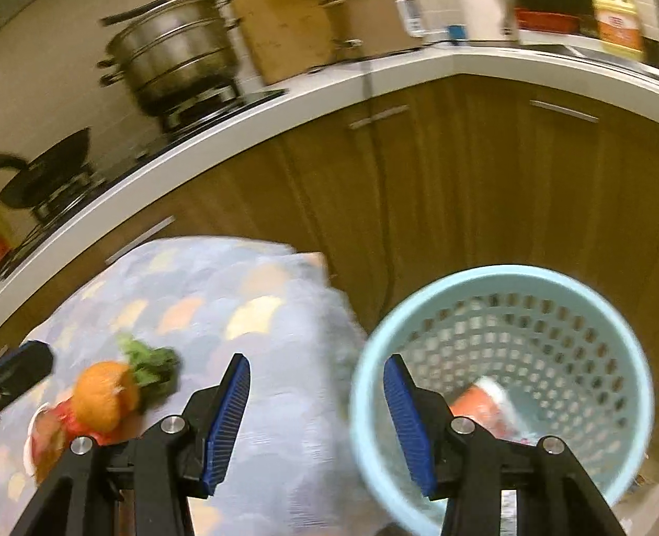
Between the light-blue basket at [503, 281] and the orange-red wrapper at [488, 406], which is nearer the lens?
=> light-blue basket
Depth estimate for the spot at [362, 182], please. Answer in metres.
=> 0.644
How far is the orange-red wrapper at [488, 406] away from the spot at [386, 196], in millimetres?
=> 483
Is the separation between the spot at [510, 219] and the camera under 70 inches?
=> yep
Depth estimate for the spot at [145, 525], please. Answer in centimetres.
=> 3.8
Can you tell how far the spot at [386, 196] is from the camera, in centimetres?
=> 69.1
